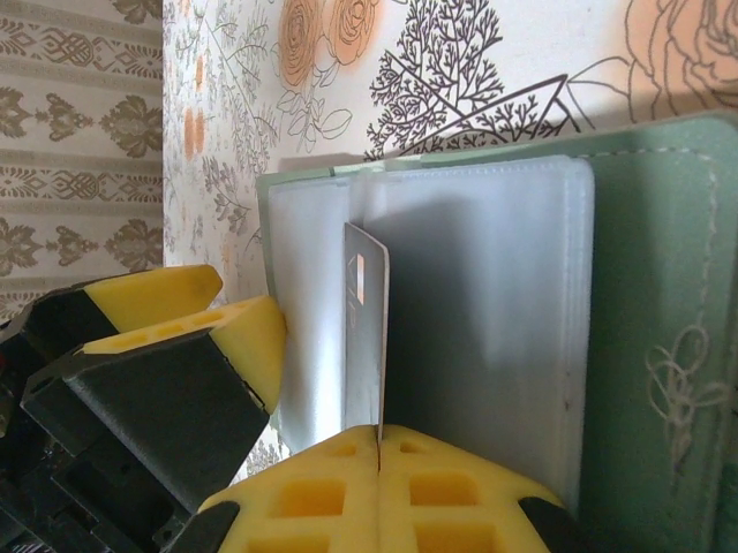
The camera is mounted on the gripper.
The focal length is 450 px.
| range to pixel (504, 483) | 0.067 m. |
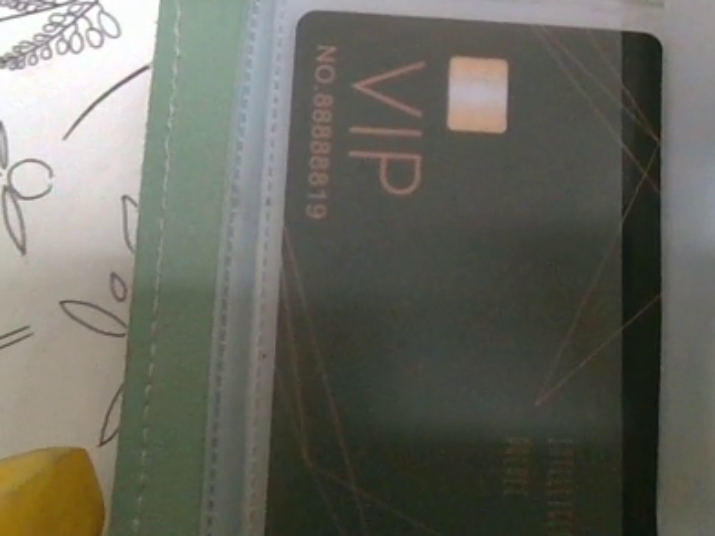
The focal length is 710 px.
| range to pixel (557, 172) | 0.097 m. |
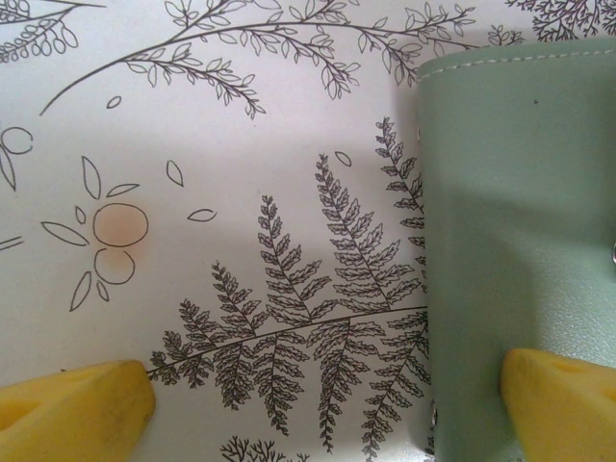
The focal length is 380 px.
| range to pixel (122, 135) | 0.091 m. |
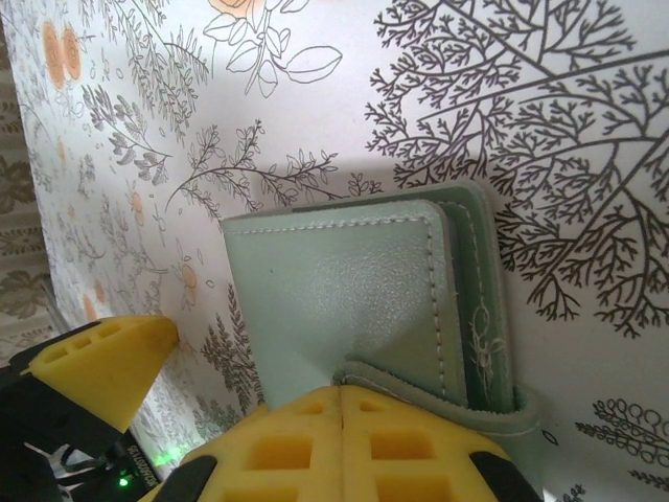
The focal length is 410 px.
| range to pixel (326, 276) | 0.089 m. |
